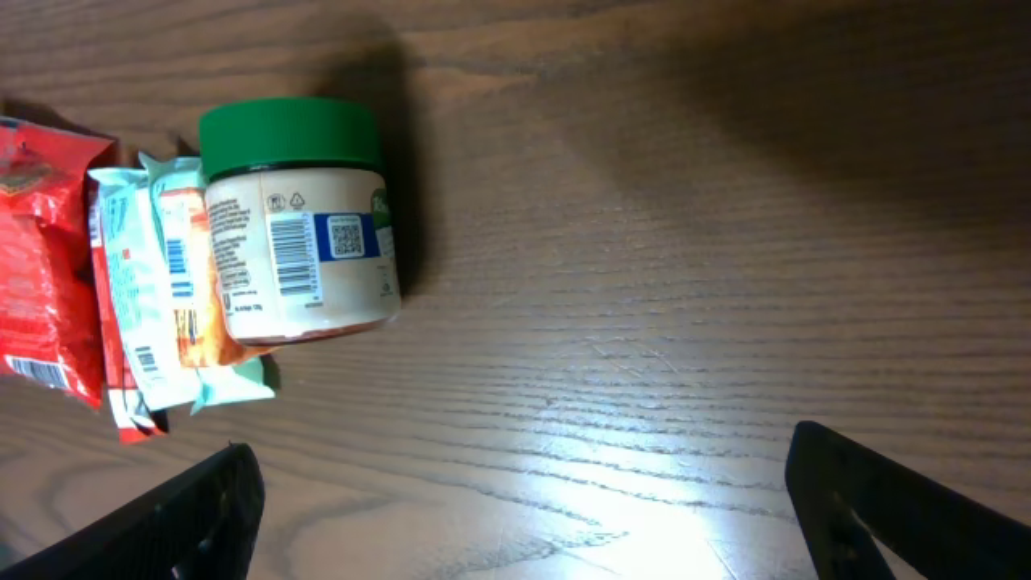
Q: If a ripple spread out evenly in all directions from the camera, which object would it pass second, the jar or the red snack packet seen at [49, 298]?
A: the red snack packet
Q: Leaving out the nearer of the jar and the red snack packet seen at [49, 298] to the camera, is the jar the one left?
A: no
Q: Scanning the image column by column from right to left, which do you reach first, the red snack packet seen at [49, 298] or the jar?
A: the jar
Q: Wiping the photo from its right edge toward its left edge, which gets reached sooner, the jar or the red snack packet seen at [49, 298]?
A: the jar
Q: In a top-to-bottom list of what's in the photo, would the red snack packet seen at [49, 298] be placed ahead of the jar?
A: no
